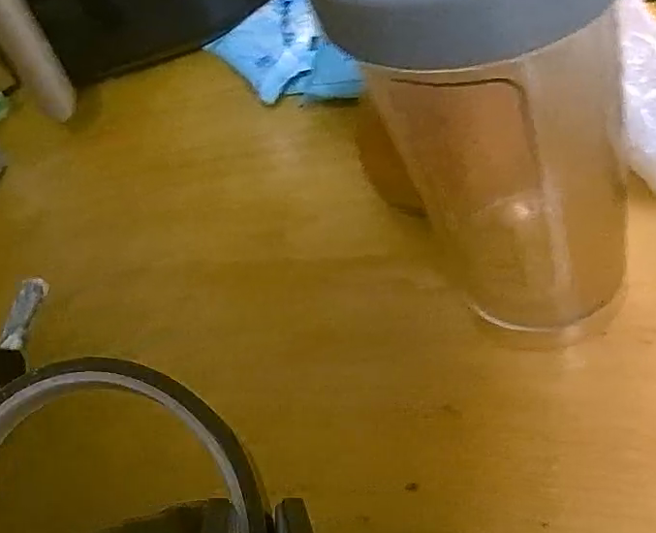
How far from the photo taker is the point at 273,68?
17.22 inches

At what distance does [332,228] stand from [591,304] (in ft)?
0.47

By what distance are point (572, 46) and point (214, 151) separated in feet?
0.99

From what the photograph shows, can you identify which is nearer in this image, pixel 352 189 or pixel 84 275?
pixel 352 189

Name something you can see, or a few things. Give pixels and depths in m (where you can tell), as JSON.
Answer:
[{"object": "grey-lidded shaker bottle", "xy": [485, 56], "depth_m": 0.165}, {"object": "marbled slab", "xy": [25, 304]}, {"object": "table", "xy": [650, 445], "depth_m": 0.244}]

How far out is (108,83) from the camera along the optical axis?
0.55m

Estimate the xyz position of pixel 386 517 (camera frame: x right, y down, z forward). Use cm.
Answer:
(2.3, 9.4, 26.3)

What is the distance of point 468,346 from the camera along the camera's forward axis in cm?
29.7

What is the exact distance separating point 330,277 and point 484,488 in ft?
0.43

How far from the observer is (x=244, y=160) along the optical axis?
16.67 inches

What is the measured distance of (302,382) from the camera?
0.32 meters

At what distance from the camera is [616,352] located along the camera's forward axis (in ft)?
0.89

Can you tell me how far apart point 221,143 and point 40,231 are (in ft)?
0.45

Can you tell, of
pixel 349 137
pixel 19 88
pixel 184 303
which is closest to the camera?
pixel 184 303

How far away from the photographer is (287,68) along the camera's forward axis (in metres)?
0.43

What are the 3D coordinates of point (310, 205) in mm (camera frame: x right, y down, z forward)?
(-9, -32, 380)

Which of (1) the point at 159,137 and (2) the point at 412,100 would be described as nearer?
(2) the point at 412,100

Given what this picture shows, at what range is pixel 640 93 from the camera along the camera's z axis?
244 mm
